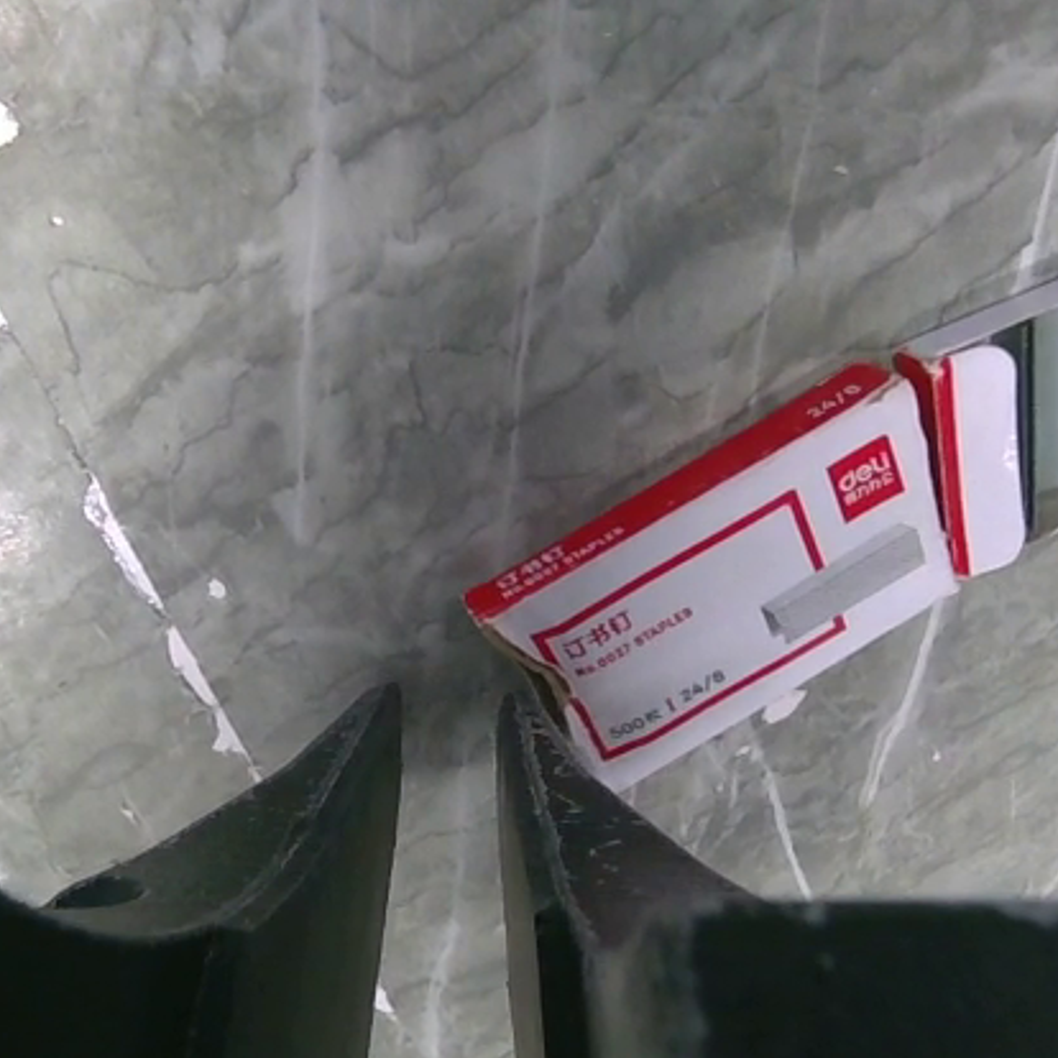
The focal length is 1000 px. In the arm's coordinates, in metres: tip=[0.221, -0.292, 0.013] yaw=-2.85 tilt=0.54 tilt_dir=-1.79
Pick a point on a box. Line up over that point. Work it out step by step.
Box: at (780, 550)
Where the gripper would land: (438, 692)
Error right in the picture ≈ 0.048 m
Error up in the picture ≈ 0.023 m
Picture right, in the arm's axes = (cos(yaw), sin(yaw)) = (cos(-2.85), sin(-2.85)) = (-0.958, -0.287)
Picture up, in the arm's axes = (-sin(yaw), cos(yaw)) = (0.287, -0.958)
Move = error right · picture right + error up · picture up = 0.048 · (-0.958, -0.287) + 0.023 · (0.287, -0.958) = (-0.039, -0.036) m
New position = tip + move = (0.221, -0.292) + (-0.039, -0.036) = (0.182, -0.328) m
Length of the move = √((-0.039)² + (-0.036)²) = 0.053 m
Lined up already (within 0.02 m)? 0.053 ≥ 0.02, so no
